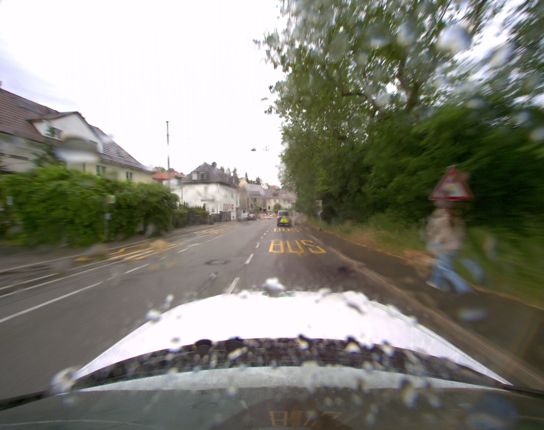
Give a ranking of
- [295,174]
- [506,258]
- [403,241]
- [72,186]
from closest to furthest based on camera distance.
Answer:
[506,258]
[403,241]
[72,186]
[295,174]

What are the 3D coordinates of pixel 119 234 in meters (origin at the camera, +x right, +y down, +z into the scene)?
(-9.51, 1.26, 12.41)

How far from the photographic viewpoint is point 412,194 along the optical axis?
717cm

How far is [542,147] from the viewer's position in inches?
159

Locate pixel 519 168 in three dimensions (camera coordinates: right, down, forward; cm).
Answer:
(717, -132, 599)

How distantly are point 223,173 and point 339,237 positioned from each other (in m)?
34.1

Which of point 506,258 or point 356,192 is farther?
point 356,192

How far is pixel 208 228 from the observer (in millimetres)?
22734

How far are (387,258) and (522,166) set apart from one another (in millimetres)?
4656

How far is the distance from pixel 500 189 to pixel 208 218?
28.2m

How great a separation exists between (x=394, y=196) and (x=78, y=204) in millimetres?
14418

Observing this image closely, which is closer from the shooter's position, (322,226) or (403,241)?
(403,241)

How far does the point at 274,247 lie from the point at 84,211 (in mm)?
9231

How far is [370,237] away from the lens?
27.5ft

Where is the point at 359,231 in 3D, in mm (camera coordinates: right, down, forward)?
(4116, 829, 9977)

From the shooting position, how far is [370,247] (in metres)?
8.20

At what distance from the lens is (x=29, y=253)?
8064 millimetres

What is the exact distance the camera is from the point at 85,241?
32.8 ft

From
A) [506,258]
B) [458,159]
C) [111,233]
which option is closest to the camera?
[506,258]

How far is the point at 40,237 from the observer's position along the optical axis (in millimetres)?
9612

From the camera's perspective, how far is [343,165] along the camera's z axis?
12937mm

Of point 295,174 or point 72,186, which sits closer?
point 72,186

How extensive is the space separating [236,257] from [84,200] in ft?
27.6
